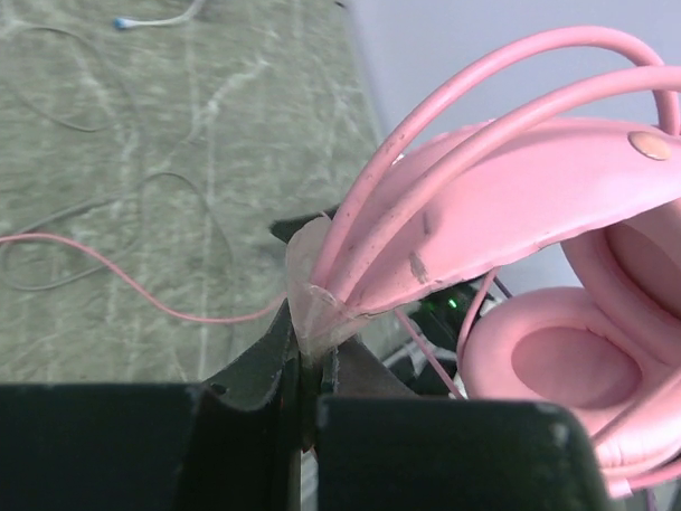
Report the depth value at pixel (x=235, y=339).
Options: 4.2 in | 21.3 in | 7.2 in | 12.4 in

21.3 in

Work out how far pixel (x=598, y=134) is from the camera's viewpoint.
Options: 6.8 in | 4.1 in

4.1 in

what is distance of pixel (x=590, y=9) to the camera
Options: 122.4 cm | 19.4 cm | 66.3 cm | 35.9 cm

66.3 cm

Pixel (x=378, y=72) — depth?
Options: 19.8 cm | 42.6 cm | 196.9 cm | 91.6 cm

91.6 cm

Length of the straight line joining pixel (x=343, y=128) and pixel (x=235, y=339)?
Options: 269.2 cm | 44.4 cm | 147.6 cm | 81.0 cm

44.4 cm

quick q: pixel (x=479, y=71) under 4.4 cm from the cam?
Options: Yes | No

No

